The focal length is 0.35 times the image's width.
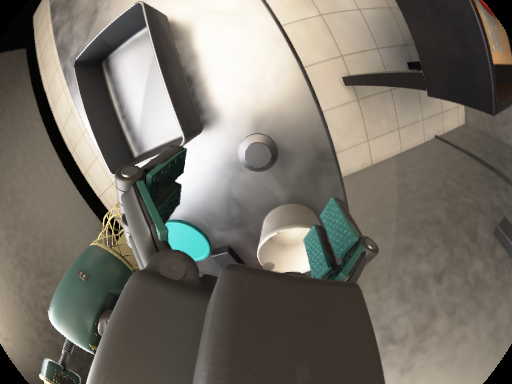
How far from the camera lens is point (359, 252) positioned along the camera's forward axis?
8.1 cm

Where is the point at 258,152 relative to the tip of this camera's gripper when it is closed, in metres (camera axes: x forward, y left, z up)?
(0.076, -0.005, 0.054)

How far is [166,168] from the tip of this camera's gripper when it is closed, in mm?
68

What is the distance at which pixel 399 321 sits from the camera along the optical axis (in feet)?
1.19

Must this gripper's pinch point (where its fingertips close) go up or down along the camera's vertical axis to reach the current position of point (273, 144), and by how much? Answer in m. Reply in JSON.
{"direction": "up", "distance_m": 0.064}

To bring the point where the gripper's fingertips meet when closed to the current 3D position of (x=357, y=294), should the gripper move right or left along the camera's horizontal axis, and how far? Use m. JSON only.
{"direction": "right", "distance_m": 0.023}

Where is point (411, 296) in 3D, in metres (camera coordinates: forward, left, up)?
(0.403, -0.577, -0.388)

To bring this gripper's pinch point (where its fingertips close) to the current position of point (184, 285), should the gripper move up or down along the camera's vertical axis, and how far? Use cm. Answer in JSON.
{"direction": "down", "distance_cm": 1.9}

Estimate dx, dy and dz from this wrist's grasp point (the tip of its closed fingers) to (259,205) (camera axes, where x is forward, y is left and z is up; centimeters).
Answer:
(13.1, -0.8, -1.4)

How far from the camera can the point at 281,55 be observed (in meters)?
0.16

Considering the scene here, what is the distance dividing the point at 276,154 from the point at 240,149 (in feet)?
0.15

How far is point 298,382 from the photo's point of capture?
13mm

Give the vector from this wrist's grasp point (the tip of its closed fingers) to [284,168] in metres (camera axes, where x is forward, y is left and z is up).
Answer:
(0.099, -0.040, 0.038)

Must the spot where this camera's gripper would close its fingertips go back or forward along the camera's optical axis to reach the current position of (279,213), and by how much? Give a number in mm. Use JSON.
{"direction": "forward", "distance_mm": 111}

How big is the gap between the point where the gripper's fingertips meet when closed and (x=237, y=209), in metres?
0.14

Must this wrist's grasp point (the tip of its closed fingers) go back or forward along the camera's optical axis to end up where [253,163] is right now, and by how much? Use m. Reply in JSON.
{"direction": "forward", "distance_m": 0.083}

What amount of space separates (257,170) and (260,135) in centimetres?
4.6

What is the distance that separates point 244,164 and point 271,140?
0.05 metres

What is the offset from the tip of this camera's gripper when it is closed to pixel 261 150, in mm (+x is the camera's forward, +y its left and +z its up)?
(74, -9, 56)

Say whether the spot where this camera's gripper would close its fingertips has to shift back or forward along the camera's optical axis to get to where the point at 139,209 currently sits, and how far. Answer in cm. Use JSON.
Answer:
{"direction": "back", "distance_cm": 7.6}
